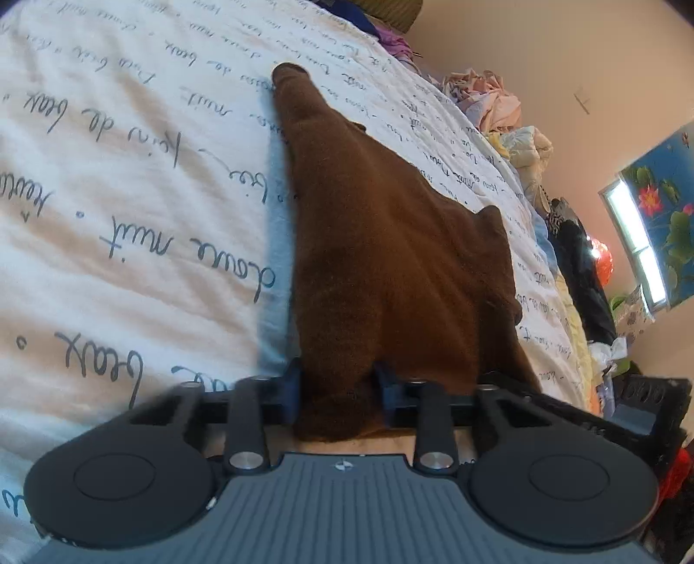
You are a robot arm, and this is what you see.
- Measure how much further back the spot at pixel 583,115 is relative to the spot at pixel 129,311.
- That's about 1355 mm.
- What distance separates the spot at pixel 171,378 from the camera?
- 114 mm from the camera.
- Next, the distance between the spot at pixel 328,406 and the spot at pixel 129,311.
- Around 90 mm, point to point.
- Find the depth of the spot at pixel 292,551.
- 38 mm.
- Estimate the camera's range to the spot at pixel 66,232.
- Maybe 101 mm.
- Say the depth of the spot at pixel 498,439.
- Close to 65 mm.
